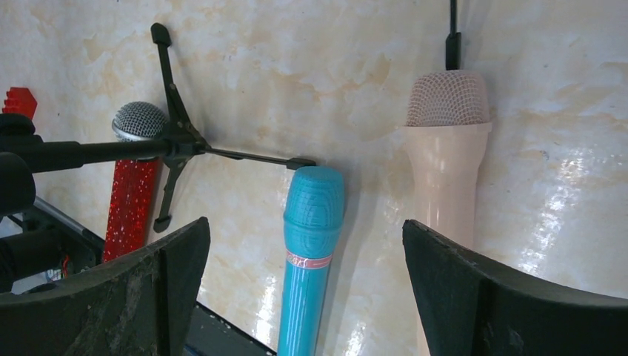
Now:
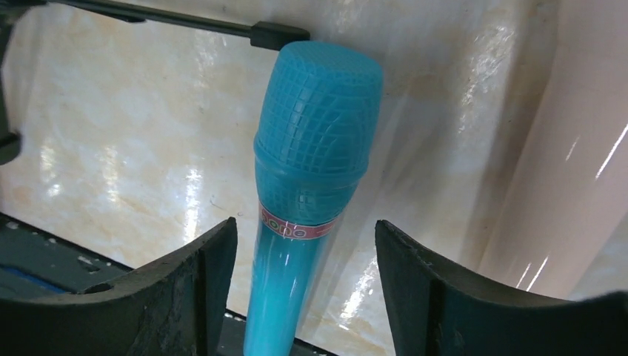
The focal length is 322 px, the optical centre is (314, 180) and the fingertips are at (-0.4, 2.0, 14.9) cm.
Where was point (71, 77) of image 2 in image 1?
[204, 185]
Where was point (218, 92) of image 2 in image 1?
[272, 191]
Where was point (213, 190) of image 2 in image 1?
[266, 251]
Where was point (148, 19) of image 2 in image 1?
[244, 158]
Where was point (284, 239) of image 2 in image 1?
[296, 268]
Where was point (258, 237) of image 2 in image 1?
[284, 270]
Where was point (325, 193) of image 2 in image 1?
[313, 237]
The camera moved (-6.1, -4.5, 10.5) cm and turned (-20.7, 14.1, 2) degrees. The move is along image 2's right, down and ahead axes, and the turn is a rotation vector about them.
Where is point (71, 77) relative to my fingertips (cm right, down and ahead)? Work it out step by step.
In image 1: (204, 185)
Lens distortion: small, but the parallax is too slight for a reliable depth
Estimated depth ~ 16.7 cm
Right of the camera ~ -12.8 cm
Down from the camera ~ -5.4 cm
From the fingertips = (right, down, depth) - fingertips = (-12.8, -5.4, 16.7) - (-0.4, 2.0, 14.9) = (-12.4, -7.4, 1.8) cm
If I closed now, would that point be between the fingertips? no
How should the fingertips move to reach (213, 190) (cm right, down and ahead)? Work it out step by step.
In image 1: (266, 251)
Lens distortion: small
With the camera's turn undone = (266, 251) rotated by (20.7, -14.1, -2) degrees = (181, 137)
Shift in y = 137 - 190 = -53 px
Pixels from centre = 137 - 180 = -43 px
Depth = (focal length * move down - pixels from centre * move ahead) / shift = (322 * (-4.5) - (-43) * 10.5) / (-53) = (-1449 - (-451.5)) / (-53) = -997.5 / (-53) = 18.8 cm
Right of the camera = (x - centre x) * depth / focal length = (213 - 314) * 18.8 / 322 = -5.9 cm
Down from the camera = (y - centre y) * depth / focal length = (190 - 180) * 18.8 / 322 = 0.6 cm
From the fingertips = (right, down, depth) - fingertips = (-5.9, 0.6, 18.8) - (-0.4, 2.0, 14.9) = (-5.5, -1.4, 3.9) cm
If I closed now, would that point be between the fingertips? no
